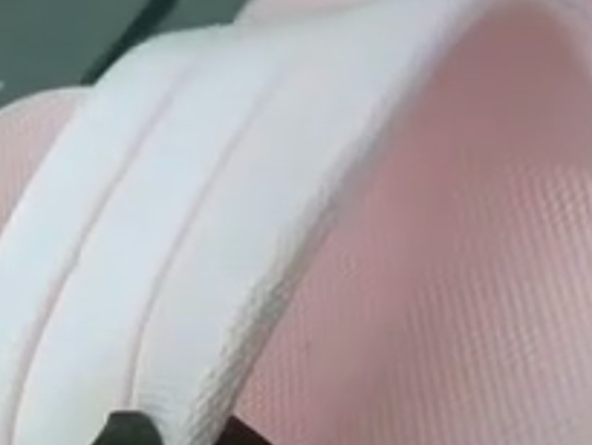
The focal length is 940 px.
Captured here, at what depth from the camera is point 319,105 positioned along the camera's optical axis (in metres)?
0.113

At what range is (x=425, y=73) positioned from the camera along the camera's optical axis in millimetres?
113

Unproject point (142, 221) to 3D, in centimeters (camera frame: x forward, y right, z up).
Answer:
(11.8, -2.0, 0.0)

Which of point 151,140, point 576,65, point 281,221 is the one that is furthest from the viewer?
point 576,65

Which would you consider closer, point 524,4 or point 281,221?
point 281,221

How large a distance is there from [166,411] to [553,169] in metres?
0.089

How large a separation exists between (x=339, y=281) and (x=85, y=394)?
5.3cm

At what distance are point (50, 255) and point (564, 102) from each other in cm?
8.2

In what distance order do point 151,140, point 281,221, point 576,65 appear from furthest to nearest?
1. point 576,65
2. point 151,140
3. point 281,221

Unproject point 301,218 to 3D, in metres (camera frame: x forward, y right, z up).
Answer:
(0.100, 0.000, 0.000)

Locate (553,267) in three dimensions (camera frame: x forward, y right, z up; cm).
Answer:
(16.0, 3.9, -0.8)

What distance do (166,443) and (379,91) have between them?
0.046 m

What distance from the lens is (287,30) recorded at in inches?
5.14

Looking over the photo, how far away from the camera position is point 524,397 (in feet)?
0.507

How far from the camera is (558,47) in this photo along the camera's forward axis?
0.491ft

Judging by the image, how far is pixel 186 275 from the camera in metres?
0.106

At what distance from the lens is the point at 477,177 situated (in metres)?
0.160

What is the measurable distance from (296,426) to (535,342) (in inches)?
1.60

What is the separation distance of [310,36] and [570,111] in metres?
0.051

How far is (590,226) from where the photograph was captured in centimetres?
16.0

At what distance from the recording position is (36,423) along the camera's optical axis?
11.5 centimetres

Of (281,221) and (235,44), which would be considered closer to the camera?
(281,221)
